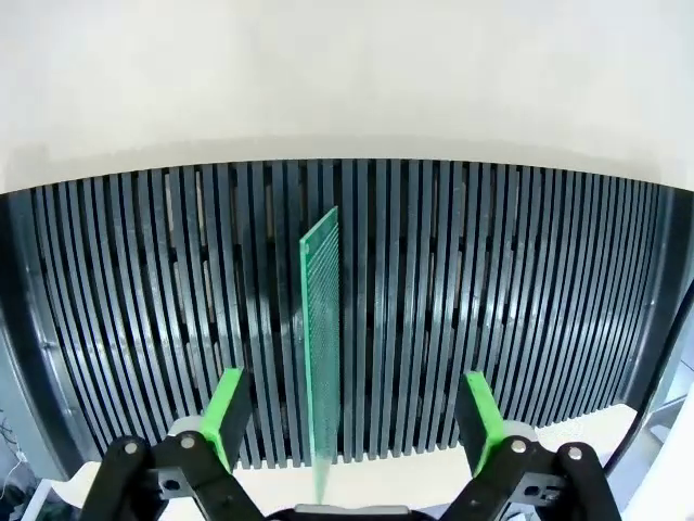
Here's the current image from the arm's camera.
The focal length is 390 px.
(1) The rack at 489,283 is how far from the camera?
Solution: About 20.1 cm.
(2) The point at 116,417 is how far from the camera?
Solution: About 19.4 cm.
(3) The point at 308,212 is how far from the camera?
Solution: About 17.6 cm.
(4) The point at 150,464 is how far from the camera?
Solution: About 9.4 cm.
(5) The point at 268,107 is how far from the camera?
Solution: About 17.9 cm.
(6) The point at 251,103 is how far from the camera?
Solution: About 17.7 cm.
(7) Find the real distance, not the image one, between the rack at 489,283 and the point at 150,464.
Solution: About 17.9 cm.
